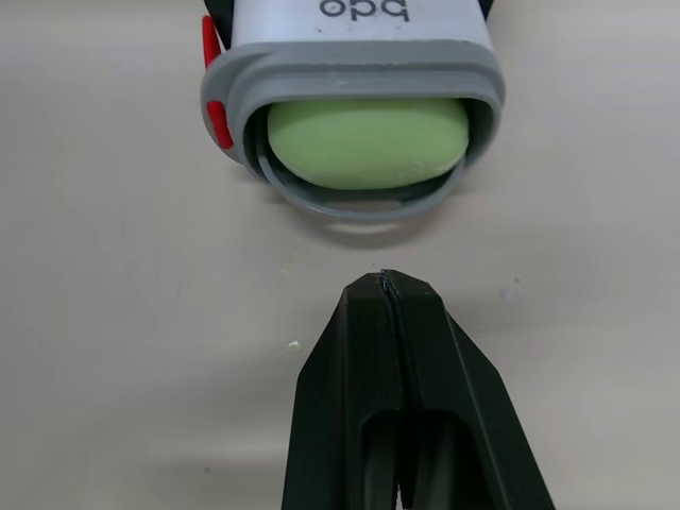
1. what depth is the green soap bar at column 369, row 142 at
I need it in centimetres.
Its depth is about 9.8 cm.
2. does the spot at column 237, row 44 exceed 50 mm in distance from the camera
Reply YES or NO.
YES.
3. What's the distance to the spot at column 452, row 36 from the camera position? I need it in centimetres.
Maybe 9.2 cm.
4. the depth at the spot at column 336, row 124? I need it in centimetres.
9.6 cm from the camera.
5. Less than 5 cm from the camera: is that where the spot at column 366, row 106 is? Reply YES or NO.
NO.
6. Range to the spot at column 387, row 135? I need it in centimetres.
Estimated at 9.6 cm.
